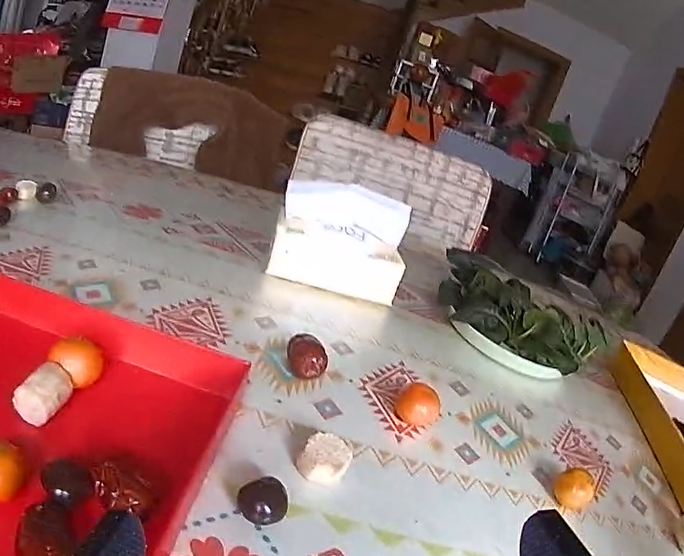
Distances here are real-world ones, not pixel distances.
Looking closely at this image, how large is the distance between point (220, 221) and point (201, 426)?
1.235 ft

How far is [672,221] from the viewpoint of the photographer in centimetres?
303.1

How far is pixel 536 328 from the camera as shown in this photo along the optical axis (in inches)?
20.23

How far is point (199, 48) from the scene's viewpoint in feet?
10.76

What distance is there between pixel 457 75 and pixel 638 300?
1.93 meters

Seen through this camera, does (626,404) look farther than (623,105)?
No

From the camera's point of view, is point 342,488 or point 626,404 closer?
point 342,488

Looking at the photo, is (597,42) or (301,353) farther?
(597,42)

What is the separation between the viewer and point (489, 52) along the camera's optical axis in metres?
4.37

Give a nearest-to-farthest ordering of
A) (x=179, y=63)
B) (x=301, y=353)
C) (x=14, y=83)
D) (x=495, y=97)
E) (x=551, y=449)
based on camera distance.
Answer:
1. (x=301, y=353)
2. (x=551, y=449)
3. (x=14, y=83)
4. (x=179, y=63)
5. (x=495, y=97)

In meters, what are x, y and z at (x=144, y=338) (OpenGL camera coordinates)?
(-0.135, -0.038, -0.325)

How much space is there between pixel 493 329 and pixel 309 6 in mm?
4381

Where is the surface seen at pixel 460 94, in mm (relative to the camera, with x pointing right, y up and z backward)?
(747, 1206, -3053)

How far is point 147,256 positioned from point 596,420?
1.654 ft

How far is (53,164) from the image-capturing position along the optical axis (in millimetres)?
674

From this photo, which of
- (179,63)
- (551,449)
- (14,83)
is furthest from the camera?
(179,63)

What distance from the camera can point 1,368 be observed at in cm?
28.5

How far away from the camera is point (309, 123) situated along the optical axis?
1.00 meters

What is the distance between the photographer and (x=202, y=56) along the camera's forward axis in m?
3.40

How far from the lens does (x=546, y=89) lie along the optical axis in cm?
450.9

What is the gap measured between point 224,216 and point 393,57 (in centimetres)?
272.7

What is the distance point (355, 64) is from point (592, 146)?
2.55 metres

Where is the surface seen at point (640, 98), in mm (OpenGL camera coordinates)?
(2666, 1753, -3825)
